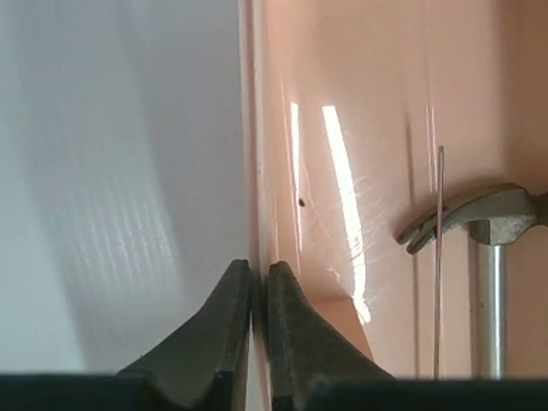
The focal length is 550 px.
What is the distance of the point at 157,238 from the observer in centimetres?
23.9

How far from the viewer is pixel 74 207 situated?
0.754 feet

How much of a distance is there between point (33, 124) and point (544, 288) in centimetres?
23.8

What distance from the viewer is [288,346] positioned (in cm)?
8.8

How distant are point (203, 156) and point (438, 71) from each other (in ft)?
0.344

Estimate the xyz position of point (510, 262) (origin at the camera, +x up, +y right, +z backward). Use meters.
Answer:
(-0.027, 0.112, -0.260)

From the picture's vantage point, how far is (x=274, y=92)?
220mm

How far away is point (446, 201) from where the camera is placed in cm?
24.4

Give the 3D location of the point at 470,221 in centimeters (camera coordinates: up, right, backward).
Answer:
(-0.7, 8.9, -24.8)

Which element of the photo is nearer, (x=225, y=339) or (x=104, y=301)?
(x=225, y=339)

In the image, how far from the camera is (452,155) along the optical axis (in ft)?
0.788

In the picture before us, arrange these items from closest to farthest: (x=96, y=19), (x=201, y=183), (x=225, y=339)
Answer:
(x=225, y=339), (x=96, y=19), (x=201, y=183)

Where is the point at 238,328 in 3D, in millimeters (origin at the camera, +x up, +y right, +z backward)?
(-22, -6, -98)

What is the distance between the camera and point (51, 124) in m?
0.219

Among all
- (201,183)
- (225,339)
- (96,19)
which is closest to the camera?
(225,339)

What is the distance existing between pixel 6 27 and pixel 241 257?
0.434 feet

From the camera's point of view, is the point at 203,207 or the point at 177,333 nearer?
the point at 177,333

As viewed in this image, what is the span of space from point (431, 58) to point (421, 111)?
0.071 feet

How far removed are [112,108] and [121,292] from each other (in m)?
0.081

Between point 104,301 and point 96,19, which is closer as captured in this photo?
point 96,19

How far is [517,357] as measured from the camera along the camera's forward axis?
10.54 inches

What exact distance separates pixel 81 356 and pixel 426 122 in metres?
0.186

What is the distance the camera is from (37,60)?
212 mm
